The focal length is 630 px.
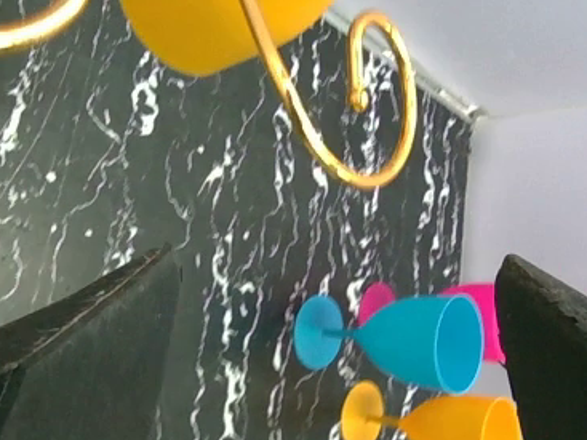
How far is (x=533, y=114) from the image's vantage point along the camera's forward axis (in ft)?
3.03

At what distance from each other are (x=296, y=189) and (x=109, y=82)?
0.22m

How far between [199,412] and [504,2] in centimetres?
52.6

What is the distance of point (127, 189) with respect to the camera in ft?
1.63

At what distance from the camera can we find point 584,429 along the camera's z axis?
0.10m

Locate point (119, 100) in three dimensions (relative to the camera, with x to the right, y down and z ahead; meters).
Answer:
(-0.135, -0.094, 0.493)

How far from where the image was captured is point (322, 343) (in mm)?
650

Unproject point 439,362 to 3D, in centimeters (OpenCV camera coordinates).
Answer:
(12.8, 12.4, 54.6)

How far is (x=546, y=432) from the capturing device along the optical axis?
119mm

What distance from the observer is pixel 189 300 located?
53.6 centimetres

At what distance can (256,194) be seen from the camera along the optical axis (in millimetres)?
595

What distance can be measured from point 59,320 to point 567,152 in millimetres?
885

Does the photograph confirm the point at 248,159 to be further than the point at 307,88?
No

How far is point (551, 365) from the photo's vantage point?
11.6cm

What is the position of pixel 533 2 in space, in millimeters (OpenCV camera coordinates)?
(265, -240, 661)

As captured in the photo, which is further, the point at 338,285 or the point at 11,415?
the point at 338,285

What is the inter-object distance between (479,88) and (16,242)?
2.201 feet

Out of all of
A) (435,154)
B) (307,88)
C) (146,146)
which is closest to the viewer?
(146,146)

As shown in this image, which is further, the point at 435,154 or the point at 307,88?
the point at 435,154

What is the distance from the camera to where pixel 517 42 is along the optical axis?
0.74 m

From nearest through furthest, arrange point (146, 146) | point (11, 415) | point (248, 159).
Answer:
point (11, 415)
point (146, 146)
point (248, 159)

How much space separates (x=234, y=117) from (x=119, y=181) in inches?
5.29

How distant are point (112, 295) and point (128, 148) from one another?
1.294 feet
